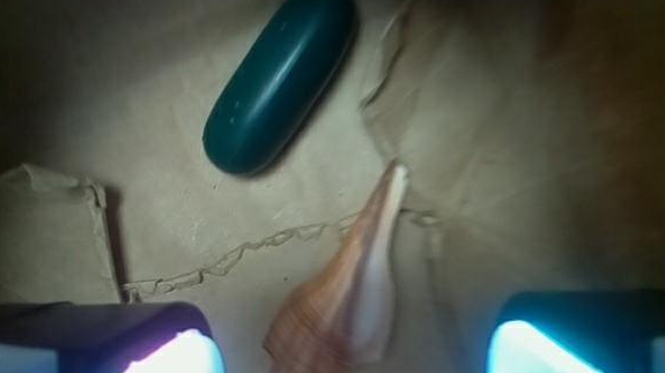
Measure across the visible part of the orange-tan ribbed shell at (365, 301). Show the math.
Physical size: about 3.0 cm
Endpoints: (323, 269), (393, 322)
Size in pixels = sqrt((393 - 323)^2 + (322 - 269)^2) = 88 px
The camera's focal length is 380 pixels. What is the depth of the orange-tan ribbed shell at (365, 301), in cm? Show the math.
Distance = focal length * physical size / size in pixels = 380 * 3.0 / 88 = 13.0 cm
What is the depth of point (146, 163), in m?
0.135
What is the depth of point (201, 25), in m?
0.129
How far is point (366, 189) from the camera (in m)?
0.134
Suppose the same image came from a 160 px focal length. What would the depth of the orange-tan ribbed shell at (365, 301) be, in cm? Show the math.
Distance = focal length * physical size / size in pixels = 160 * 3.0 / 88 = 5.5 cm
